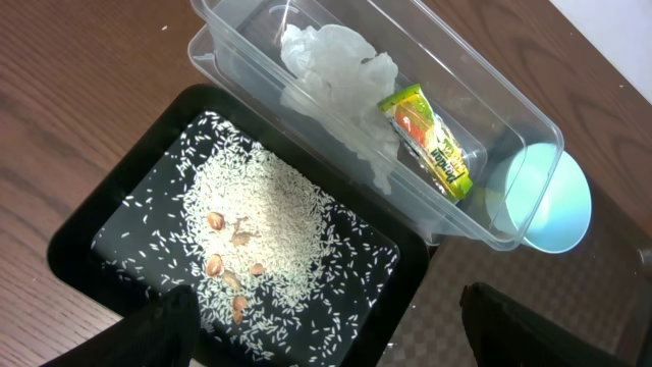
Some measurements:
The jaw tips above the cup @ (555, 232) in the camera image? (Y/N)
N.
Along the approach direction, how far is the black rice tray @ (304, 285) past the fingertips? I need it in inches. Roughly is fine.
7in along the approach axis.
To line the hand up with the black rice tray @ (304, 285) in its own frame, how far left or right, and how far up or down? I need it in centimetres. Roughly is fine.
You'd move 2cm left and 15cm down.
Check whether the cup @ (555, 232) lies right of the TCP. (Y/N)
Y
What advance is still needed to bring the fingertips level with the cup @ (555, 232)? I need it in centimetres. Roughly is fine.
Around 24cm to go.
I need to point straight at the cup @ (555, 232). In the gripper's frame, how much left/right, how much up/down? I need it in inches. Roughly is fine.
Move the gripper 10in right and 6in down.
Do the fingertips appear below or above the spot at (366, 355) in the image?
The fingertips appear above the spot at (366, 355) in the image.
